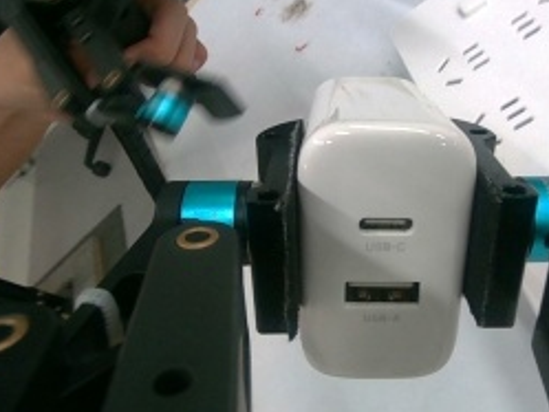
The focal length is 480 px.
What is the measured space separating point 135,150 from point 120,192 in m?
1.808

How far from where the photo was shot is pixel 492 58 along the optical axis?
0.673ft

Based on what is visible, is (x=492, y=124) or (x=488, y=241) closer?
(x=488, y=241)

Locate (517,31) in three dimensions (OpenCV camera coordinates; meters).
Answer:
(0.110, -0.079, 0.203)

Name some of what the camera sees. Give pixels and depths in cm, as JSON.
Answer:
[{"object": "white charger", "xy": [384, 243], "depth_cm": 9.2}]

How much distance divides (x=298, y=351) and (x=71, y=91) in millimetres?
152

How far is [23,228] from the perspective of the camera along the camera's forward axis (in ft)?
8.753

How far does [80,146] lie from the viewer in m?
2.701

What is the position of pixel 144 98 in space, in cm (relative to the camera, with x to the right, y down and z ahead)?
(-5.1, -4.3, 19.6)

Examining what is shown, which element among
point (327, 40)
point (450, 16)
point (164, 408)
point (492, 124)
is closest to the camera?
point (164, 408)

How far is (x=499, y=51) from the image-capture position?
0.671 feet

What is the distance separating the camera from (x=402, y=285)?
0.095 meters

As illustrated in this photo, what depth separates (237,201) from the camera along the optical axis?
0.094m

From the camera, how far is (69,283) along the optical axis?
2.065 metres

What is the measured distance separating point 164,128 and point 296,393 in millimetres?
134

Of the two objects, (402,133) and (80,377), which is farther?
(402,133)

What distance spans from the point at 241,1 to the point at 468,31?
300 millimetres

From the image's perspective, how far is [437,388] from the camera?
0.607 feet
